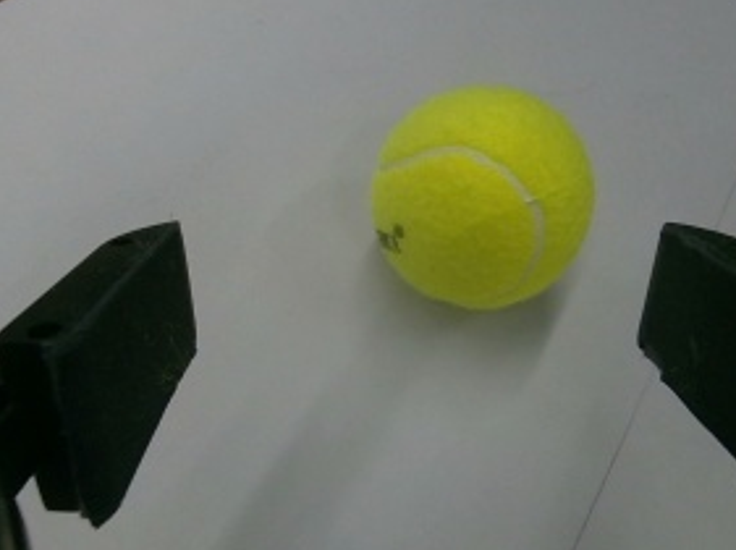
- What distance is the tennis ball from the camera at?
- 14.4 centimetres
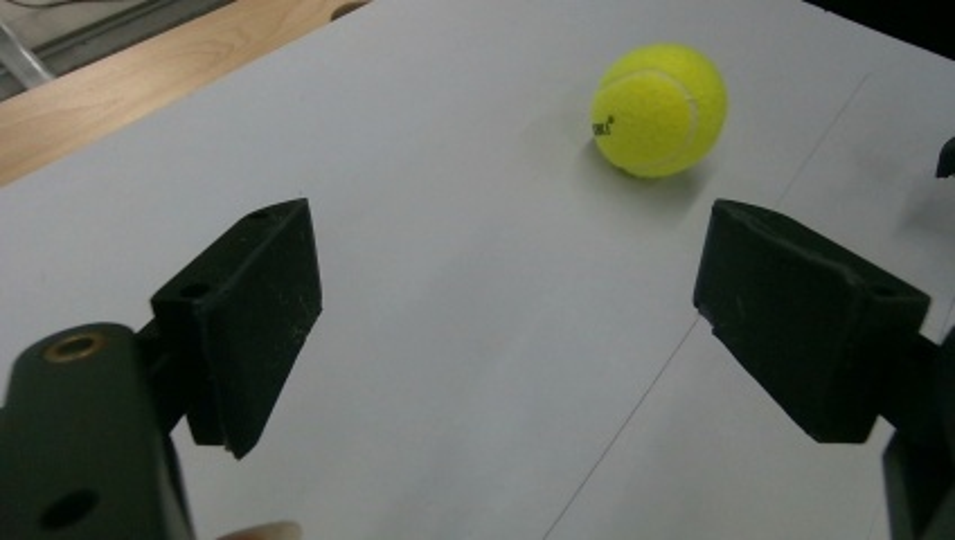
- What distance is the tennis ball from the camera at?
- 22.6 centimetres
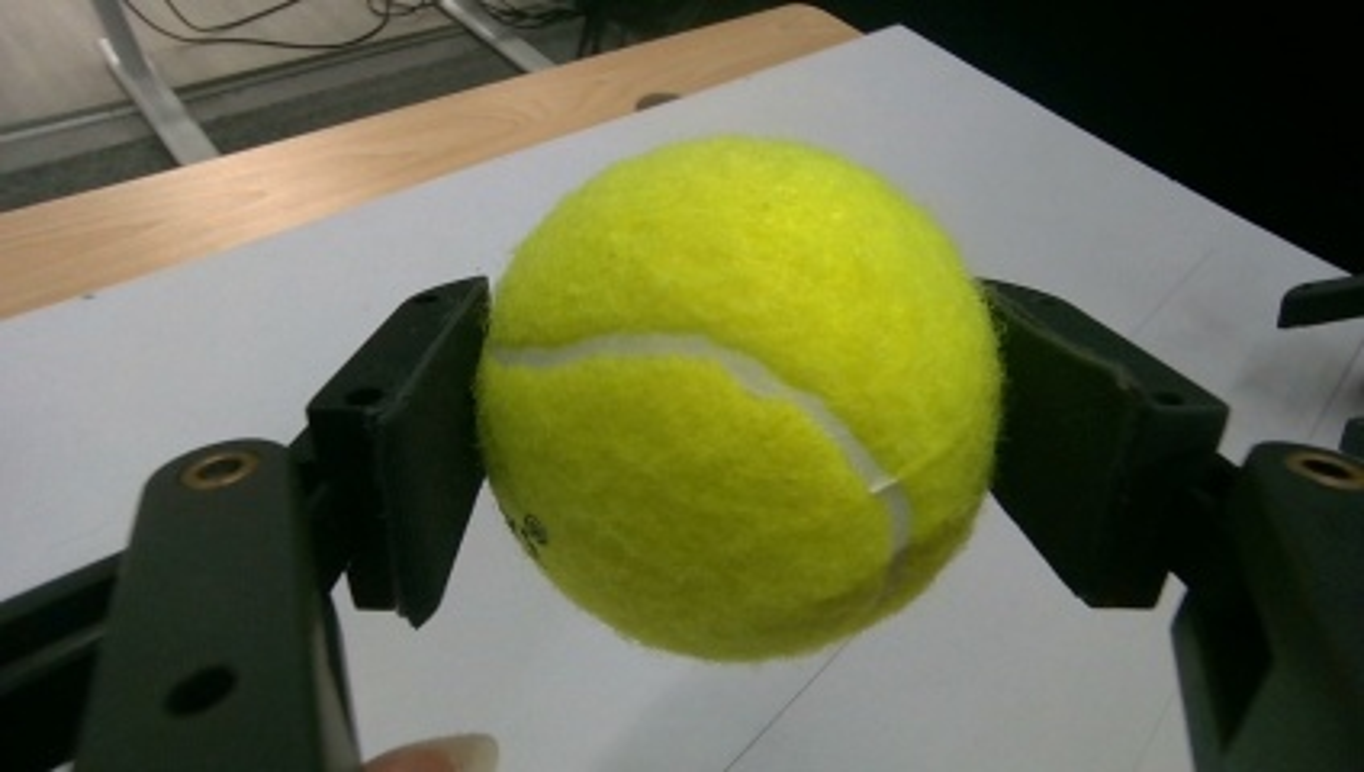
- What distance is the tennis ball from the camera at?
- 7.4 centimetres
